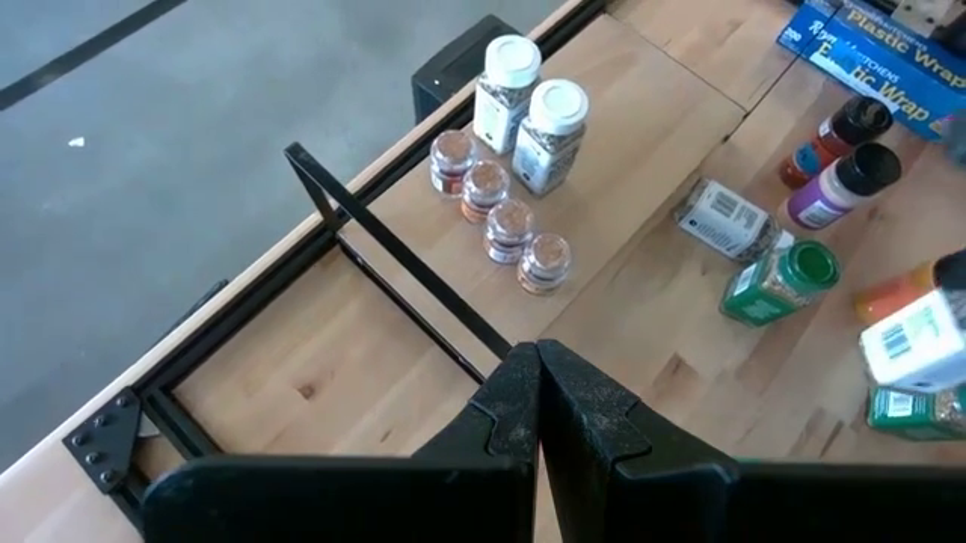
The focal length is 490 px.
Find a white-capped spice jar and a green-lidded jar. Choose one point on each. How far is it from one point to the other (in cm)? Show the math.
White-capped spice jar: at (551, 128), depth: about 38.0 cm
Green-lidded jar: at (787, 279), depth: about 39.9 cm
Difference in the image plane: about 22.9 cm
Depth difference = 39.9 - 38.0 = 1.9 cm
Total distance = sqrt(difference in the image plane^2 + depth difference^2) = sqrt(22.9^2 + 1.9^2) = 23.0 cm
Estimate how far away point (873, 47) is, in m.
0.563
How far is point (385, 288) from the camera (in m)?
0.478
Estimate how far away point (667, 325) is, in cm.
48.3
